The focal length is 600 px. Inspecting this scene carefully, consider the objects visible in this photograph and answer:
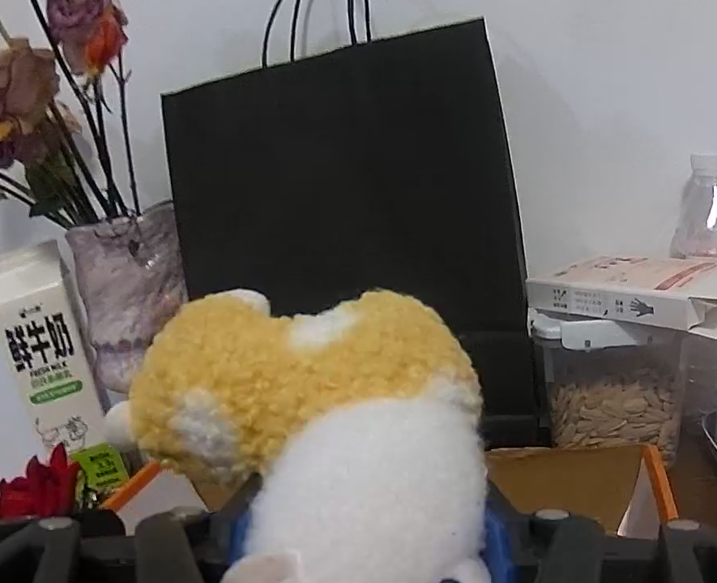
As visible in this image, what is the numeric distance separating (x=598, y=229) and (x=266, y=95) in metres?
0.280

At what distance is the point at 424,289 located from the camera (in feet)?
1.314

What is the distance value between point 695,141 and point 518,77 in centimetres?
15.3

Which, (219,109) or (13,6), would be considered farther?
(13,6)

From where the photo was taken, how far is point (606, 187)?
0.455 meters

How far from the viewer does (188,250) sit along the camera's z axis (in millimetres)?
453

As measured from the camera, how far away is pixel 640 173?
44.4 centimetres

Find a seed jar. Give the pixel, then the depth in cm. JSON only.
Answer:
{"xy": [620, 400], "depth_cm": 39.1}

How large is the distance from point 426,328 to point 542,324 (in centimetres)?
26.8

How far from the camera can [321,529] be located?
0.097 m

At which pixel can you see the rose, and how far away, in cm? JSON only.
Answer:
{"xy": [40, 486], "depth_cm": 17.8}

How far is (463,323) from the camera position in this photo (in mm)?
397

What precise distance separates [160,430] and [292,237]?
0.285 m

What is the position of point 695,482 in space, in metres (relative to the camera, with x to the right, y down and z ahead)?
(0.244, 0.133, 0.371)

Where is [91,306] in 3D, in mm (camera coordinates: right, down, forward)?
(-226, 10, 477)

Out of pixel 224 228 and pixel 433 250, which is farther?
pixel 224 228

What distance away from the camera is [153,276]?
469mm

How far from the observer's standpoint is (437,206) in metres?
0.383

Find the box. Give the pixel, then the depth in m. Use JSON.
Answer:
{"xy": [579, 477], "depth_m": 0.330}

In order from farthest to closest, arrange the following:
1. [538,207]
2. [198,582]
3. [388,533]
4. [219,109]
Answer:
[538,207] → [219,109] → [388,533] → [198,582]
